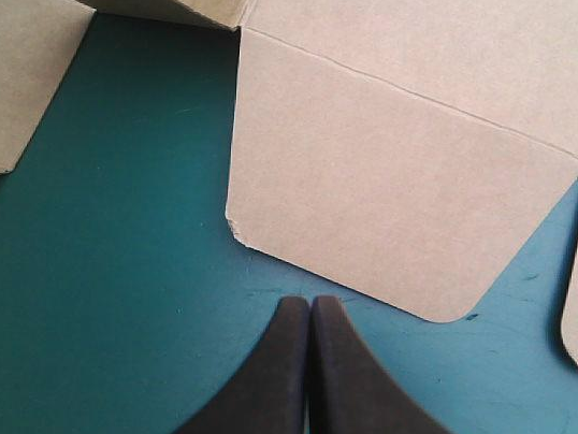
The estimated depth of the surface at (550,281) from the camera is 0.249 m.
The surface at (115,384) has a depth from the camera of 0.259 m.
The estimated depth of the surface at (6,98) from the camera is 0.291 m.
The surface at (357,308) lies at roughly 0.255 m from the camera.
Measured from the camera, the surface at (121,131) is 0.285 m away.
